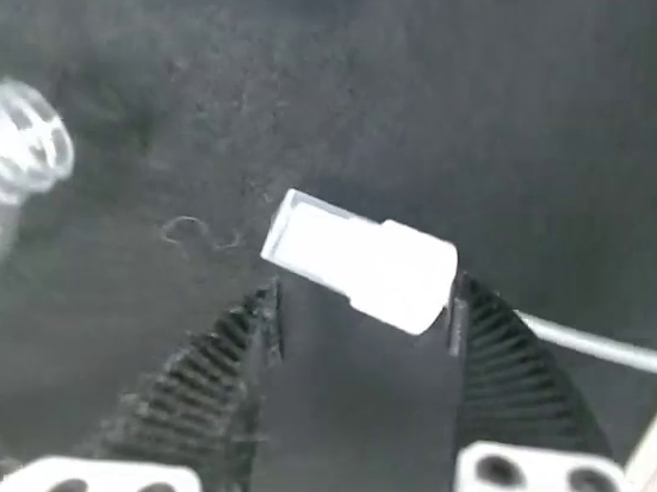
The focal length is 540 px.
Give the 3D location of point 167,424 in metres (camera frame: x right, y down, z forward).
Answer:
(-0.027, 0.030, 0.092)

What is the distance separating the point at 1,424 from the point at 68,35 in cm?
11.1

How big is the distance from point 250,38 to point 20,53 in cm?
4.7

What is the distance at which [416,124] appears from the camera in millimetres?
121

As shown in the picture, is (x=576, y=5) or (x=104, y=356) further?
(x=104, y=356)

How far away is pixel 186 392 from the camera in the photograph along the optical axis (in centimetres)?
9.9

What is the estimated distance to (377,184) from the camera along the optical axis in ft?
0.416

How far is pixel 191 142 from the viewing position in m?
0.122

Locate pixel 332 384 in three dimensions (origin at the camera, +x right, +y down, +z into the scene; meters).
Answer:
(0.001, 0.037, 0.148)

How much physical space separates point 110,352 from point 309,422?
0.057 metres

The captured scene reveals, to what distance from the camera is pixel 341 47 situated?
0.113 meters

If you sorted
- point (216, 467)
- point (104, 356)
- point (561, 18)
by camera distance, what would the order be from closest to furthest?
1. point (216, 467)
2. point (561, 18)
3. point (104, 356)

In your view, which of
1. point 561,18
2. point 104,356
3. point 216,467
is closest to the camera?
point 216,467

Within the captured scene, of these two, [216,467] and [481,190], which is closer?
[216,467]

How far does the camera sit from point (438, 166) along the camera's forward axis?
0.410 feet

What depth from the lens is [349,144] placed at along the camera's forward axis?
0.122 meters

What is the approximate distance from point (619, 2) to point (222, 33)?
83mm

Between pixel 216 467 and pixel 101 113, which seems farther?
pixel 101 113

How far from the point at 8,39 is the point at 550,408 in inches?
4.85

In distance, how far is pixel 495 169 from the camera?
0.126 metres

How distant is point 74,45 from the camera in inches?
4.36

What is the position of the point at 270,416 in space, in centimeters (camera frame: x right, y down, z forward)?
(-1.6, 4.7, 15.4)

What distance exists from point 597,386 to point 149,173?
13.2 centimetres
